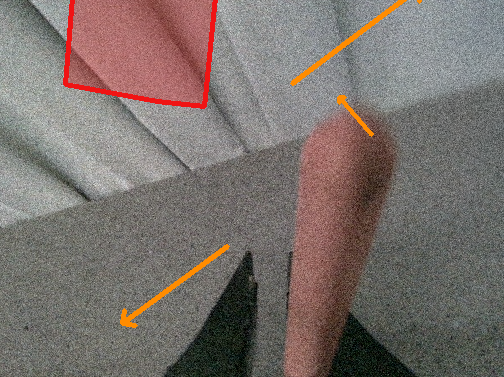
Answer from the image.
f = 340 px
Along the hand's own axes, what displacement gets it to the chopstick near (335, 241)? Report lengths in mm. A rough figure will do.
right by 6, up by 41, back by 40

